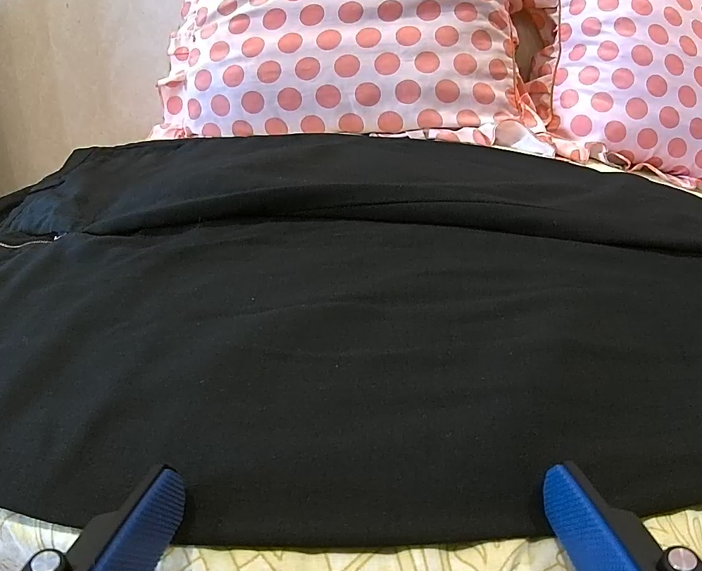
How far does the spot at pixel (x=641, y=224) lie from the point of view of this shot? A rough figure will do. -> 10 inches
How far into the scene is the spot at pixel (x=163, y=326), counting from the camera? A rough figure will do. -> 7 inches
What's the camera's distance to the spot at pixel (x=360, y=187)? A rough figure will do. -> 10 inches
